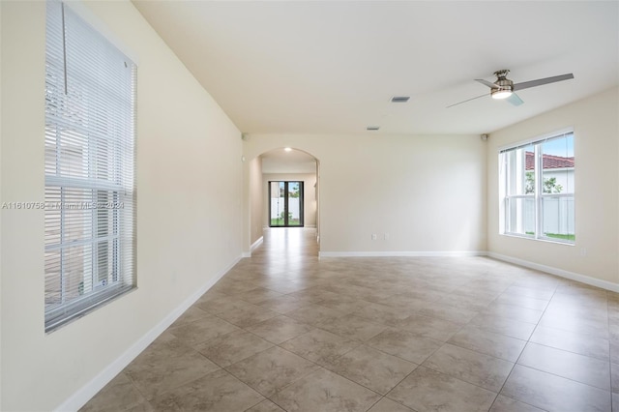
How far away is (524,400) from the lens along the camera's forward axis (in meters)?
1.77

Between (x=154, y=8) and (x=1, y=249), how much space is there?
203cm

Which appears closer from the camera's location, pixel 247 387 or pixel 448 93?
pixel 247 387

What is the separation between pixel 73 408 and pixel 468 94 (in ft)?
16.9

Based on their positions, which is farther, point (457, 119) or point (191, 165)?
point (457, 119)

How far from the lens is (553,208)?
5.04 m

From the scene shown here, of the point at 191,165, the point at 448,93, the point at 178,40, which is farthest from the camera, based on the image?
the point at 448,93

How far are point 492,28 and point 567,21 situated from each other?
59 cm

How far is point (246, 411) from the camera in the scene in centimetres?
167

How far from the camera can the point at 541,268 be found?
17.1 ft

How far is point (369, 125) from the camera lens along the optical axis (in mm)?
5805

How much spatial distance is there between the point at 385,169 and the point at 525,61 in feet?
12.0

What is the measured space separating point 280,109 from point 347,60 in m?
1.85

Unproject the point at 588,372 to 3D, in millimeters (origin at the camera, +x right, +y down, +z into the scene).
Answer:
(1976, 1181, 2066)

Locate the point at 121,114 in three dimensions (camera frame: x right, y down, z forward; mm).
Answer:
(-1381, -671, 2143)

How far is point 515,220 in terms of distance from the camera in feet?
19.8

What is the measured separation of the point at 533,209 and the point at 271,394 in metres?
5.85

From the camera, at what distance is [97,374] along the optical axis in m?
1.86

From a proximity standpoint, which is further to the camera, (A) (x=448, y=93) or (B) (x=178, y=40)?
(A) (x=448, y=93)

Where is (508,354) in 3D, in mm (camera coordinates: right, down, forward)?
(1580, 1180, 2320)

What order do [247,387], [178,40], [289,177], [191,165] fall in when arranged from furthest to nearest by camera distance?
[289,177] > [191,165] > [178,40] > [247,387]

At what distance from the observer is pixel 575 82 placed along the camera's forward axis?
12.4 feet

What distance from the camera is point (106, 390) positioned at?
1.87 m
